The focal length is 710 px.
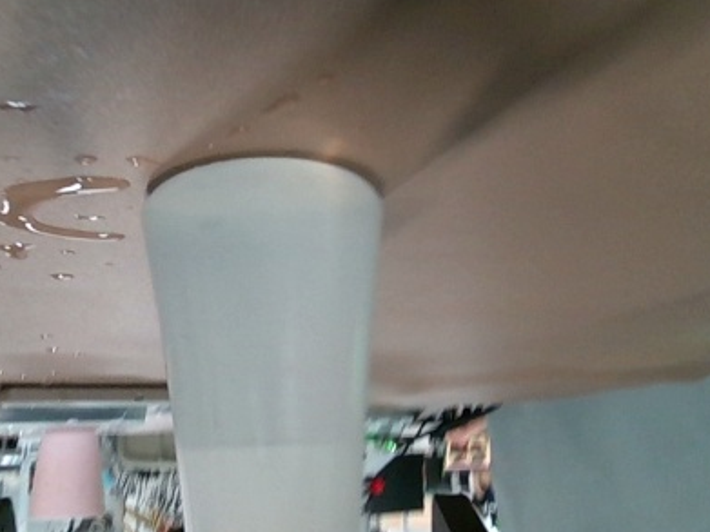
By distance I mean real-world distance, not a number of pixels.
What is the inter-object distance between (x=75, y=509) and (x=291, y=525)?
561 millimetres

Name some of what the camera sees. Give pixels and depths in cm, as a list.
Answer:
- bottle [266,353]: 18.2 cm
- pink cup [66,474]: 66.4 cm

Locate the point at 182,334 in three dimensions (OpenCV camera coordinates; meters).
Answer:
(-0.047, 0.019, 0.189)

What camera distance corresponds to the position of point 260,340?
0.182 meters

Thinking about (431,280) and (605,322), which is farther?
(605,322)

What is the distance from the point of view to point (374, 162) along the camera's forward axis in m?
0.190

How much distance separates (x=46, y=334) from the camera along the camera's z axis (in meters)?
0.406

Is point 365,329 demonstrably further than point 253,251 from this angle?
Yes

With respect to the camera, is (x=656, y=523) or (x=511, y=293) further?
(x=656, y=523)

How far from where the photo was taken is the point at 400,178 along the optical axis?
204mm

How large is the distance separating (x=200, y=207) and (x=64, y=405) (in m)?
0.530

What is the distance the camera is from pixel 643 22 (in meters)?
0.136

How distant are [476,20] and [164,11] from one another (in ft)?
0.185

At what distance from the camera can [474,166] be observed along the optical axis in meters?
0.199

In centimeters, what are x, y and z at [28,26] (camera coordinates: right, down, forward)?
(-5.8, -4.3, 11.7)

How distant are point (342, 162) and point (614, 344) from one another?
1.502ft

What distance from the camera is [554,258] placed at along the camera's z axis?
0.306m

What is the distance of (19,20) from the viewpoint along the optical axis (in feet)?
0.379
